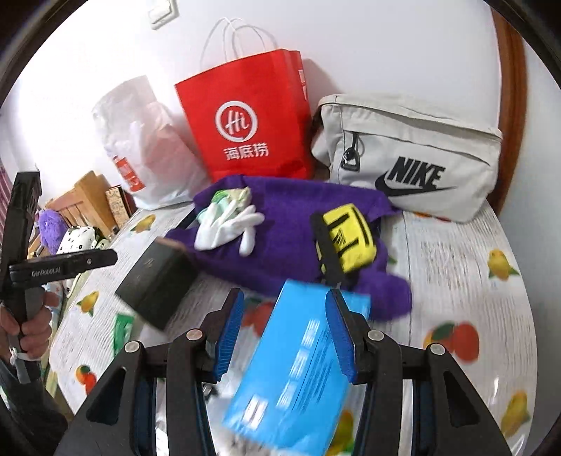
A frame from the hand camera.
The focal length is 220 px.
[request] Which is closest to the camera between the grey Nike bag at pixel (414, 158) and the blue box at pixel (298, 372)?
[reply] The blue box.
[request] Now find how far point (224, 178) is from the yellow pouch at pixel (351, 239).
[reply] Around 312 mm, point to point.
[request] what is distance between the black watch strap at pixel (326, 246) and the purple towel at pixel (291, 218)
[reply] Looks like 108 mm.
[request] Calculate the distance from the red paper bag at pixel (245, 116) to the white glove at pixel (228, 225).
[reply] Somewhere around 201 mm.
